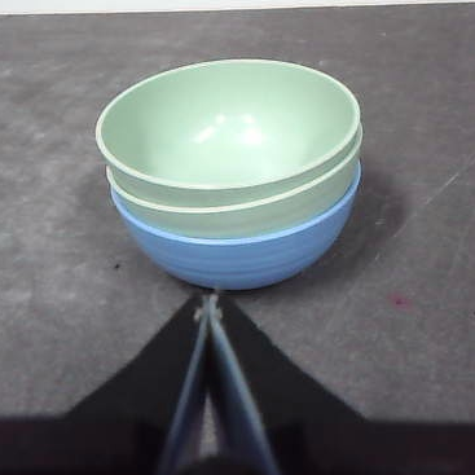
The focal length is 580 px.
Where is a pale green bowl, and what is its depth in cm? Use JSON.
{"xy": [229, 131], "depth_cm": 36.4}
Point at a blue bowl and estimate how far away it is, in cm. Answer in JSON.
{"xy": [258, 260], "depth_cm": 27.3}
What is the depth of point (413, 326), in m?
0.282
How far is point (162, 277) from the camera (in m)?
0.334
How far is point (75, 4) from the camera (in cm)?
80.8
